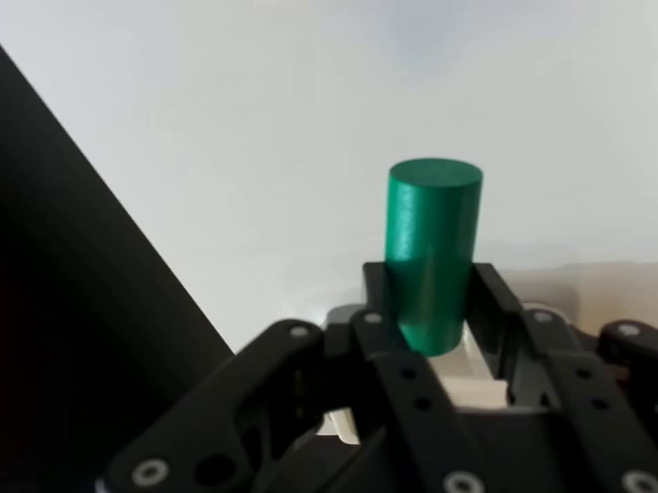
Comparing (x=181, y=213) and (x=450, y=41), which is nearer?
(x=450, y=41)

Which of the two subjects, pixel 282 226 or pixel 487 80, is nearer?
pixel 487 80

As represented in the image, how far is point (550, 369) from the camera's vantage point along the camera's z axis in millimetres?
98

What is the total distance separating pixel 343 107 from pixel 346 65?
0.03 m

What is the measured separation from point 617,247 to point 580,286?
47 mm

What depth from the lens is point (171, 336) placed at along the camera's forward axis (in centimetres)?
74.8

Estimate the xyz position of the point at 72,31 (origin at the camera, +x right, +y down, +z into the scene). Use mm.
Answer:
(-161, -135, 319)

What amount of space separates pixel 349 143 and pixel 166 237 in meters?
0.19

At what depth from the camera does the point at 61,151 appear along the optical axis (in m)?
0.51

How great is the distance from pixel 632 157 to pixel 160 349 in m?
0.68

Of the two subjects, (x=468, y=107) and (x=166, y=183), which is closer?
(x=468, y=107)

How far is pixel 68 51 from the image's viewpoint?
32.8cm

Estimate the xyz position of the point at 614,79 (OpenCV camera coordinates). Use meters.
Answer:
(0.167, -0.098, 0.293)

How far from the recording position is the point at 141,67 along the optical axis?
330 millimetres

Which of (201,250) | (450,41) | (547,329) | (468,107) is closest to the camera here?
(547,329)

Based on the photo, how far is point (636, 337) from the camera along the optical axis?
115 mm

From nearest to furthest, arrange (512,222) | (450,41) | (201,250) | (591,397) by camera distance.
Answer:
(591,397)
(450,41)
(512,222)
(201,250)

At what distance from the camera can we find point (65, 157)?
516mm

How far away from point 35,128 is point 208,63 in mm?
270

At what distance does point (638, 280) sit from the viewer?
394 mm

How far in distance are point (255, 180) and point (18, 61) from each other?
0.17 meters

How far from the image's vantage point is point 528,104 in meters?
0.31

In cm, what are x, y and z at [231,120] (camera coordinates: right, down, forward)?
(-6.8, -8.8, 35.0)
